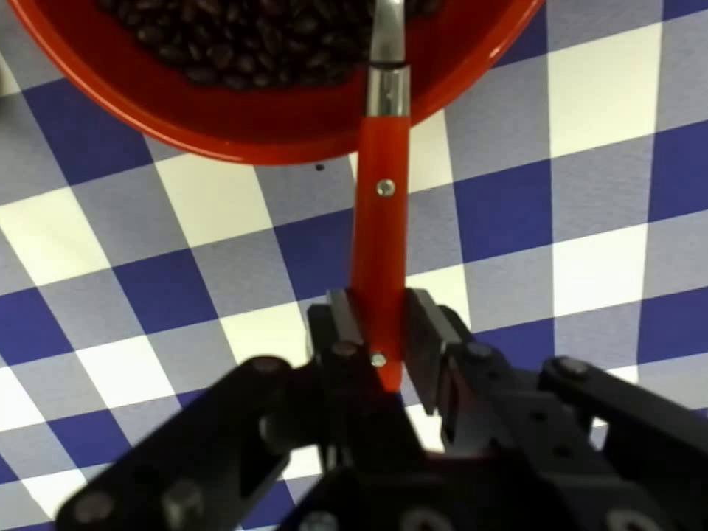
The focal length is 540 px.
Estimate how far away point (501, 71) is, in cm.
21.0
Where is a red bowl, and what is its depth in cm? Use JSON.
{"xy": [291, 126], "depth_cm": 18.0}
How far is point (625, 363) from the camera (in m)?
0.285
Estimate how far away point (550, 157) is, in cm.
22.7
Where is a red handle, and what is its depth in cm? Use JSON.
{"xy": [380, 245], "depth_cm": 15.5}
